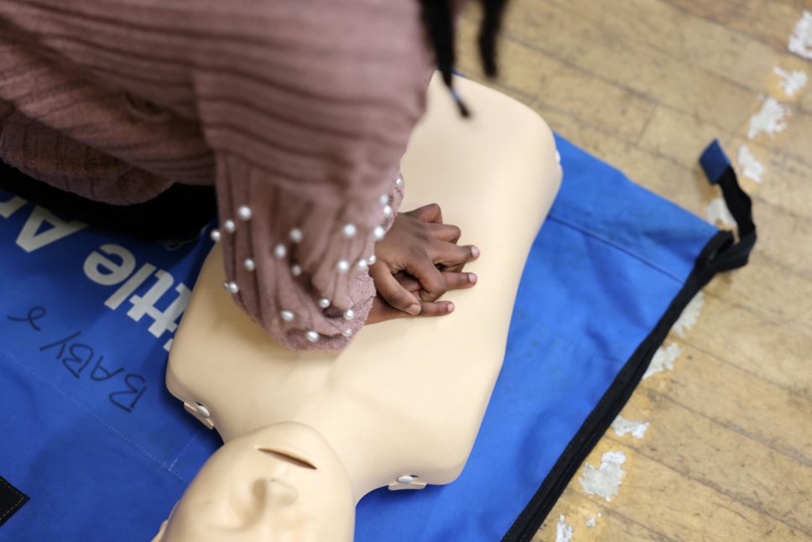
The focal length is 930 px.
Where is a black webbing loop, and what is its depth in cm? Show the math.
Pixel: (735, 206)
Endpoints: (716, 139), (738, 267)
Apparent size = √((738 - 716)² + (267 - 139)²) = 130 px
Actual size ≈ 16.6 cm
Depth = focal length · actual size / apparent size = 930 · 16.6 / 130 = 118.8 cm
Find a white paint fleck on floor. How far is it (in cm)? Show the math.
Pixel: (604, 476)
Endpoints: (588, 494), (623, 453)
Apparent size = √((623 - 588)² + (494 - 453)²) = 54 px
Actual size ≈ 6.3 cm
Depth = focal length · actual size / apparent size = 930 · 6.3 / 54 = 108.5 cm
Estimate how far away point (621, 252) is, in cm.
116.3
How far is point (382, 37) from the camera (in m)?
0.634
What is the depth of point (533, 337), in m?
1.112
